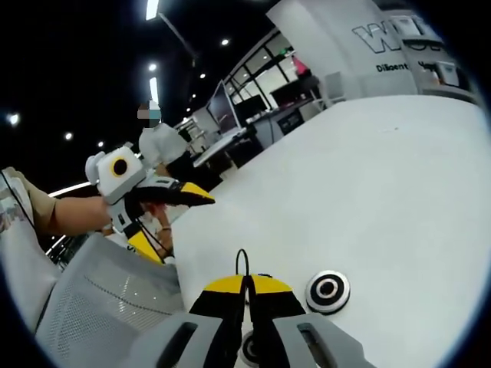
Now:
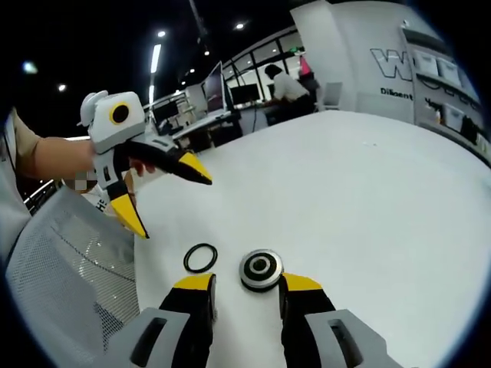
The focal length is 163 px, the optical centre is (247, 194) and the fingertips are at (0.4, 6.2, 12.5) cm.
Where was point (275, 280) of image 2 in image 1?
[344, 301]
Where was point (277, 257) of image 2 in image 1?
[342, 276]
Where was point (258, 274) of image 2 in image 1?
[327, 299]
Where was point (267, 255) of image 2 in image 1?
[332, 276]
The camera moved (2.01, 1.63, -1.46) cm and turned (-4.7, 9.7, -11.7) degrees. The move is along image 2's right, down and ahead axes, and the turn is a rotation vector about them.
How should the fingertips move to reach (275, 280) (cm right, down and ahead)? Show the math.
In image 1: (344, 301)
Lens distortion: too large to triangulate
Depth by eye ~ 13.0 cm
Right of the camera ~ 2.5 cm
Down from the camera ~ 7.8 cm
From the fingertips = (right, down, depth) - fingertips = (2.5, 7.8, 13.0) - (0.4, 6.2, 12.5) = (2.1, 1.6, 0.5) cm
Between the fingers? maybe
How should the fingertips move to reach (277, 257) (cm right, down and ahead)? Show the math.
In image 1: (342, 276)
Lens distortion: too large to triangulate
Depth by eye ~ 14.5 cm
Right of the camera ~ 2.8 cm
Down from the camera ~ 6.0 cm
From the fingertips = (right, down, depth) - fingertips = (2.8, 6.0, 14.5) - (0.4, 6.2, 12.5) = (2.4, -0.2, 2.0) cm
Between the fingers? no
